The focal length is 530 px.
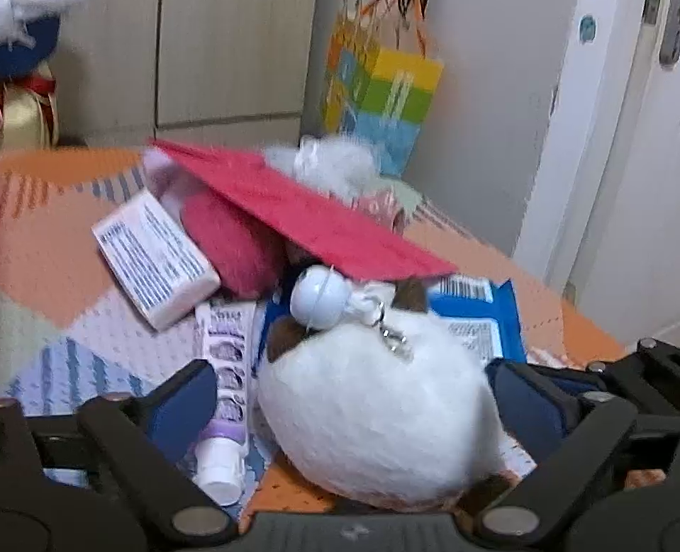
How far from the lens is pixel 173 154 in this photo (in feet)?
0.901

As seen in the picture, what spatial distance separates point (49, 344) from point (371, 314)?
16.2 cm

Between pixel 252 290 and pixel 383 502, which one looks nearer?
pixel 383 502

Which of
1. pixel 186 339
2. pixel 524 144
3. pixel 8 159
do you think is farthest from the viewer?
pixel 524 144

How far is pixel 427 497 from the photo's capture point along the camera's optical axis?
15.3 centimetres

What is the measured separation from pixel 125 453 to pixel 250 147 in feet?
3.689

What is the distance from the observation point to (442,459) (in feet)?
0.490

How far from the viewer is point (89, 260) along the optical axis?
28.8 cm

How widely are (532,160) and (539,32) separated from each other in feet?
0.570

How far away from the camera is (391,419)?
0.151 meters

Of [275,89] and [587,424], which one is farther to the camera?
[275,89]

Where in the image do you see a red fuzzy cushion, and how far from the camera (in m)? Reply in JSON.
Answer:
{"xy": [233, 247], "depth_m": 0.252}

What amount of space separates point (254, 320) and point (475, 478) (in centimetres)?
13.8

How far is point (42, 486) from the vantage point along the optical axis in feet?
0.207

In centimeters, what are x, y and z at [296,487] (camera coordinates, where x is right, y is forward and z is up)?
(-1.7, 18.6, -7.9)

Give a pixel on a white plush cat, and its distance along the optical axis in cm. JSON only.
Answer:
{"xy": [375, 410], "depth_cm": 15.2}

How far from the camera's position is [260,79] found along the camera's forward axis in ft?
3.503

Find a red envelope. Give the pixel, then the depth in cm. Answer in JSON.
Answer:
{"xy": [304, 219], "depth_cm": 25.6}

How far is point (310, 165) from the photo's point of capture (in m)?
0.368

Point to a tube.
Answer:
(226, 375)

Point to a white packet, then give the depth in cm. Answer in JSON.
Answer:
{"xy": [155, 254], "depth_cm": 25.4}

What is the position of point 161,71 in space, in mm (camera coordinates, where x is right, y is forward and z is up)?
(-352, 937, 396)
